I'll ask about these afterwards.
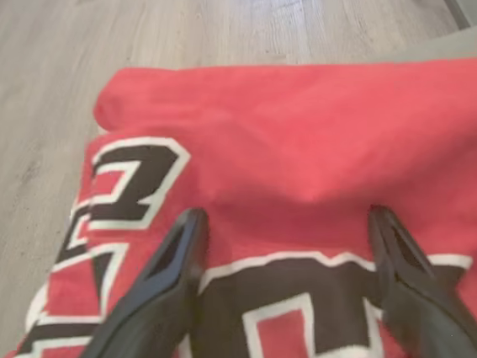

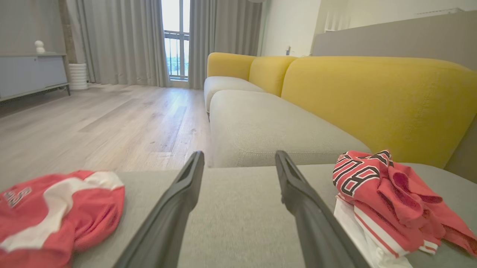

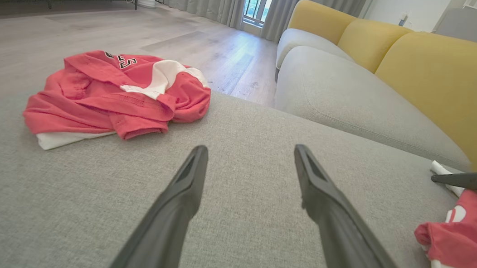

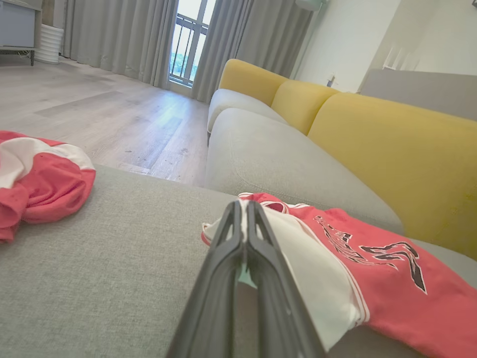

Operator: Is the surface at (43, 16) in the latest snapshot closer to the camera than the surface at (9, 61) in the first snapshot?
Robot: no
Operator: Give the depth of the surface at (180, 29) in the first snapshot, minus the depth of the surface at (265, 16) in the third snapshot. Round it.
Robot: -231 cm
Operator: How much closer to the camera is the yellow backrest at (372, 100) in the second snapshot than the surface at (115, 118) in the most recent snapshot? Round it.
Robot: 98 cm
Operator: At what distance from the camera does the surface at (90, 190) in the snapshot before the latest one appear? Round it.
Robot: 18 cm
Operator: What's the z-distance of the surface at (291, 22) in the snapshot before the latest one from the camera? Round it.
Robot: 256 cm
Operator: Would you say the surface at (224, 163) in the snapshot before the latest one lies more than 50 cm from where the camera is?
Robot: no
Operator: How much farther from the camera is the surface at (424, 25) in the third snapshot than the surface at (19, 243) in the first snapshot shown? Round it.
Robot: 68 cm
